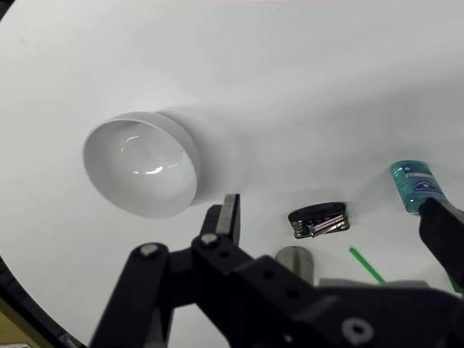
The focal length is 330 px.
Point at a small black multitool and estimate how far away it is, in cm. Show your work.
Pixel: (320, 219)
Endpoints: (291, 225), (347, 213)
Apparent size = sqrt((347 - 291)**2 + (225 - 213)**2) = 57 px
Real size ~ 8.6 cm
Distance = focal length * real size / apparent size = 330 * 8.6 / 57 = 49.8 cm
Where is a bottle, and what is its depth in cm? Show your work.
Pixel: (417, 182)
Endpoints: (399, 193), (432, 174)
Apparent size = sqrt((432 - 399)**2 + (193 - 174)**2) = 38 px
Real size ~ 5.1 cm
Distance = focal length * real size / apparent size = 330 * 5.1 / 38 = 44.3 cm
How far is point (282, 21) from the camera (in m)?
0.38
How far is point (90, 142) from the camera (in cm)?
41.7
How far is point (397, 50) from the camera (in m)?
0.38
